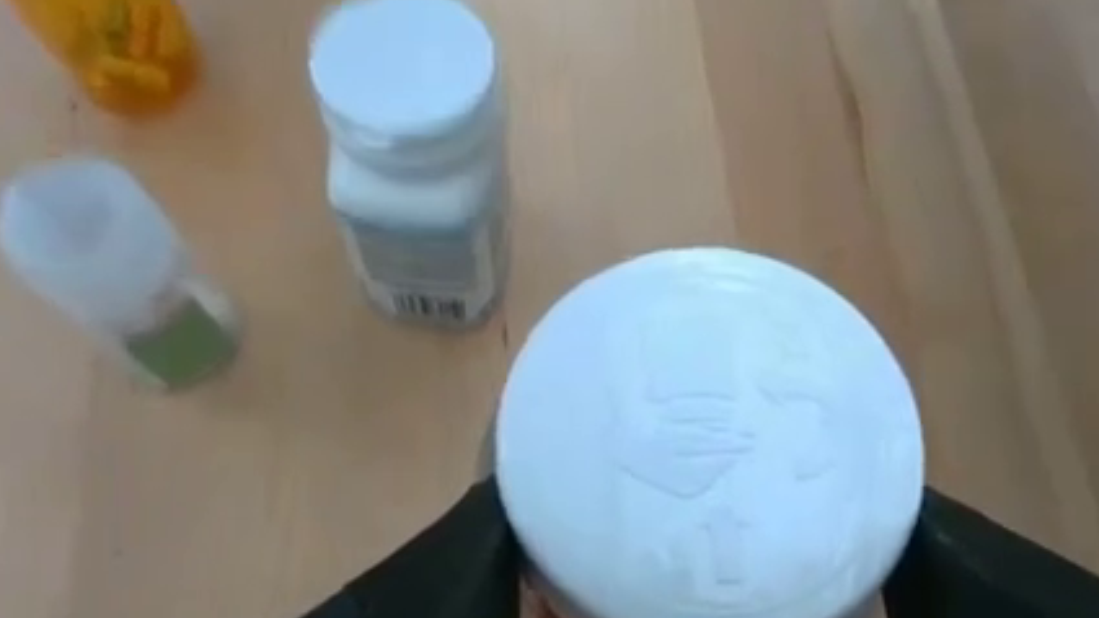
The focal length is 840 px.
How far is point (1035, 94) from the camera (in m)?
0.30
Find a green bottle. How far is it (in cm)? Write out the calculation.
Position in the image: (184, 340)
Endpoints: (23, 174), (219, 370)
Apparent size = √((219 - 23)² + (370 - 174)²) = 277 px
Real size ≈ 6.4 cm
Depth = focal length × real size / apparent size = 840 × 6.4 / 277 = 19.4 cm
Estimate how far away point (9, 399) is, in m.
0.22
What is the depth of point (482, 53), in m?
0.17
